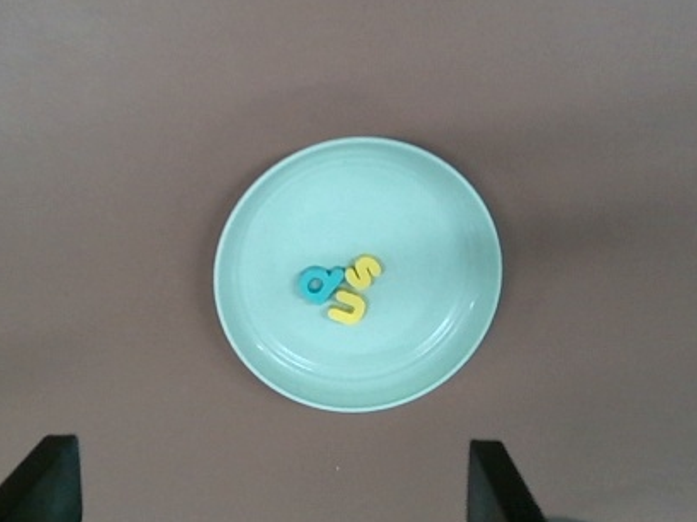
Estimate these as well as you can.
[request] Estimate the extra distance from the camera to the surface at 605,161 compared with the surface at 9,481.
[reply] 13.7 inches
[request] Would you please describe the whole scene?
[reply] A light blue-green plate sits on a plain, brownish-grey surface, viewed from above. Three small letter-shaped pieces, one blue and two yellow, lie close together on the plate. Two dark gripper fingers are partly visible at the bottom left and bottom right of the view.
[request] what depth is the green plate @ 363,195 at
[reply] 18.1 inches
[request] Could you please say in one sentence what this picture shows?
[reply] The picture shows a round, pale turquoise plate holding a few small letter-shaped pieces, seen from above on a brownish surface.
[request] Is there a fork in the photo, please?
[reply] No, there is no fork in the photo.
